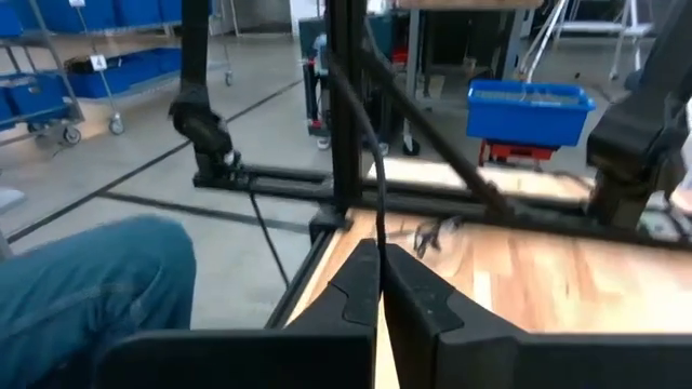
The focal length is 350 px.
Tell me the distance between the camera and the point at (136,64).
1) 21 feet 2) 11 feet 3) 30 feet 4) 15 feet
2) 11 feet
What depth would a depth sensor at the camera report for the point at (551,121)?
1) 5 feet 2) 3 feet
1) 5 feet
What's the camera-distance offset of the point at (279,287) beyond the point at (436,193)?
1) 2 feet 2) 1 foot 3) 3 feet 4) 5 feet
3) 3 feet
Length of the straight line joining the point at (458,103) and the point at (136,64)?
1) 10 feet 2) 4 feet
1) 10 feet
The point at (37,303) further away than the point at (458,103)?
1) No 2) Yes
1) No
